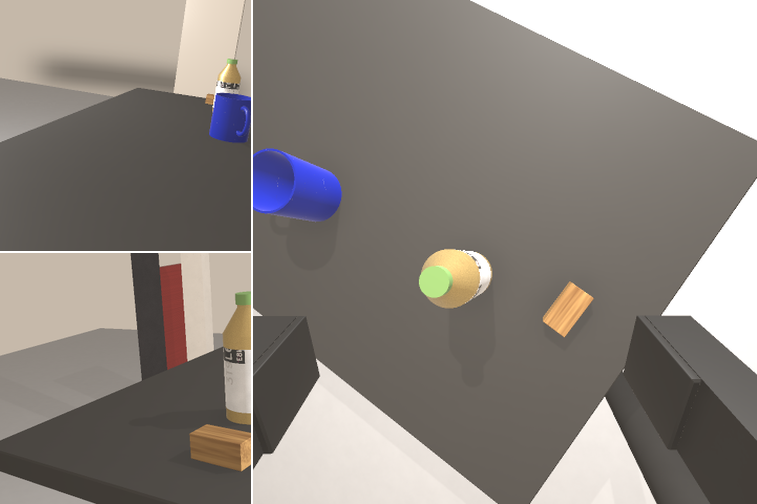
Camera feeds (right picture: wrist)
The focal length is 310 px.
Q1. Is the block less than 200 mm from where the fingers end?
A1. no

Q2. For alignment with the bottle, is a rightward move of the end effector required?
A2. no

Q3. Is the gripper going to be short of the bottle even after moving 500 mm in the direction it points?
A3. no

